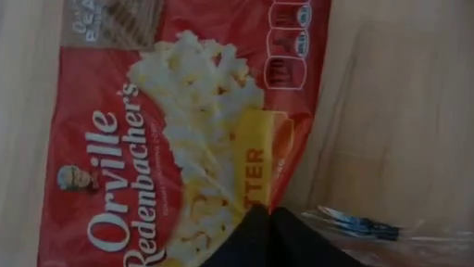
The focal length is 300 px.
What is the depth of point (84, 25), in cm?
11.1
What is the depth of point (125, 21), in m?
0.109
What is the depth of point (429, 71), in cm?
10.3
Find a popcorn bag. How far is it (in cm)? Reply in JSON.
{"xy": [189, 77], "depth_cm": 10.6}
